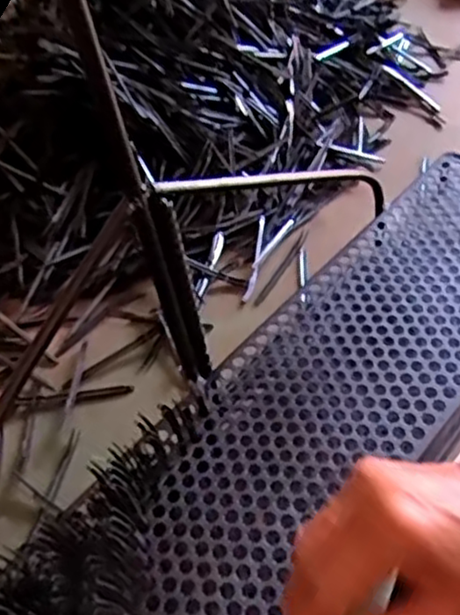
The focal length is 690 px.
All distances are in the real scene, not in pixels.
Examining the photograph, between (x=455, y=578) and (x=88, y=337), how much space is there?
402 mm

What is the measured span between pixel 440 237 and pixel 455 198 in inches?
1.98

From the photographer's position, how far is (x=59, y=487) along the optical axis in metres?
0.517

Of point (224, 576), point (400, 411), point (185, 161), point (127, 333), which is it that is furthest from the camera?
point (185, 161)

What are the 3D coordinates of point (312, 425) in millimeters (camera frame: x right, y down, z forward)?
(51, 72, 428)

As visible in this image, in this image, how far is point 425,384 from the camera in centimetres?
43.2

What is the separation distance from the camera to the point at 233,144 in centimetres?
67.7

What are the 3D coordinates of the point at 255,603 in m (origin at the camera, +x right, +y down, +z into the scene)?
(0.013, 0.151, 0.366)

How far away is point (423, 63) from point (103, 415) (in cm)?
55.6

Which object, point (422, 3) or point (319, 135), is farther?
point (422, 3)

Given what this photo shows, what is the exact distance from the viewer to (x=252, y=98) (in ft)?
2.292

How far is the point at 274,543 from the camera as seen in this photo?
384 mm

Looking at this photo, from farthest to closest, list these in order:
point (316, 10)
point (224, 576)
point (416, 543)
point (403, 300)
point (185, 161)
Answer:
point (316, 10) > point (185, 161) > point (403, 300) > point (224, 576) > point (416, 543)

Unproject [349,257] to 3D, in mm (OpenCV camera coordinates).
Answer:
(90, -37, 514)

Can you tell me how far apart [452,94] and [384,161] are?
0.144 meters

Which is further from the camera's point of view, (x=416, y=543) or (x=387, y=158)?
(x=387, y=158)

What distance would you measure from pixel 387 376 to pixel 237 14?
474mm

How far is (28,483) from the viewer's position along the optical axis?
519 mm

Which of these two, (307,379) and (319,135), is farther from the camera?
(319,135)

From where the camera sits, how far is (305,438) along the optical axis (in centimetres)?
42.3

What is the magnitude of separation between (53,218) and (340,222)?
272 millimetres

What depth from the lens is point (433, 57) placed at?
31.66 inches

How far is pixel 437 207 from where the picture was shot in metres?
0.533
